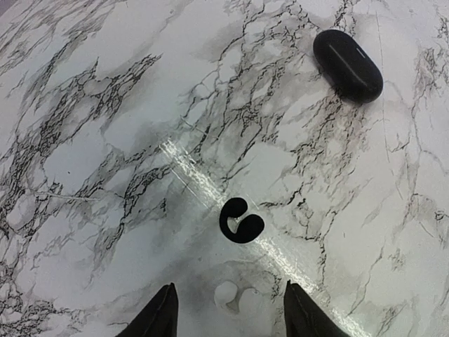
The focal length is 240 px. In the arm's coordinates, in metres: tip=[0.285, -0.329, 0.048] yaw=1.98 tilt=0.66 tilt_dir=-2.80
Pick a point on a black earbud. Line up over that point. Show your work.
Black earbud: at (251, 226)
Spot straight below the gripper: (228, 277)
Offset right in the picture ~ 0.013 m
Offset up in the picture ~ 0.032 m
Picture right, in the arm's axes = (cos(yaw), sin(yaw)) = (cos(1.98), sin(1.98)) = (-0.398, 0.917)
Picture up, in the arm's axes = (-sin(yaw), cos(yaw)) = (-0.917, -0.398)
Move = offset right * picture right + offset up * picture up = 0.013 * (-0.398, 0.917) + 0.032 * (-0.917, -0.398) = (-0.035, -0.001) m
Goal = tip + move = (0.285, -0.329) + (-0.035, -0.001) = (0.250, -0.330) m
Length of the move = sqrt((-0.035)**2 + (-0.001)**2) = 0.035 m
Lined up already (within 0.02 m)? 0.035 >= 0.02, so no
